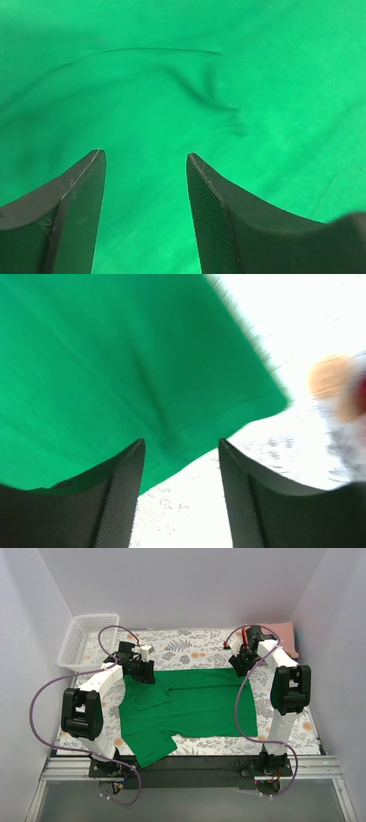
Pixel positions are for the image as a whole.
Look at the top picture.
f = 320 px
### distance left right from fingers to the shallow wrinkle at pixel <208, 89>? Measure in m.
Close to 0.048 m to the right.

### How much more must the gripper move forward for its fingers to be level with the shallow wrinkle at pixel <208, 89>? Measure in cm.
The shallow wrinkle at pixel <208, 89>: 8.7 cm.

